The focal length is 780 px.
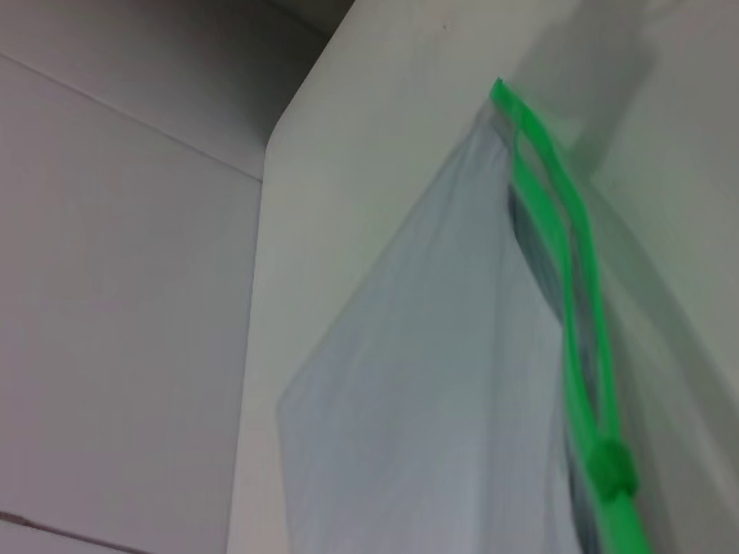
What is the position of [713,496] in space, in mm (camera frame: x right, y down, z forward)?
(86, 55, 199)

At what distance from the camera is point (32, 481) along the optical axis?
1.523 ft

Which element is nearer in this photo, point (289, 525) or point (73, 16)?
point (289, 525)

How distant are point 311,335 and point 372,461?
14.3cm

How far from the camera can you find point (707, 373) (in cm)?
21.2

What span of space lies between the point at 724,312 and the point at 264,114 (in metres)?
0.72

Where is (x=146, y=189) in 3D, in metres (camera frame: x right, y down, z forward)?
(-0.196, -0.078, 0.687)

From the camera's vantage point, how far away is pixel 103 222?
633mm

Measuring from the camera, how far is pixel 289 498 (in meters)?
0.44

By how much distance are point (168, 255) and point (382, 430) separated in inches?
13.54

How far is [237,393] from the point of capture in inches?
23.61

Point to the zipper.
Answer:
[577, 305]

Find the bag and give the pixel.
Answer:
(431, 409)

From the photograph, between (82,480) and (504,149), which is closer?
(504,149)

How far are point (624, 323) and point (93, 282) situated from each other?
446 mm

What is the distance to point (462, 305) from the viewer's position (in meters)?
0.34

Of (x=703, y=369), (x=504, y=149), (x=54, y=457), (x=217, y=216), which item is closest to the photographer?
(x=703, y=369)

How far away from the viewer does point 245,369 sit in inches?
24.12

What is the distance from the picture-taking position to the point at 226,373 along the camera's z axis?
1.988 feet
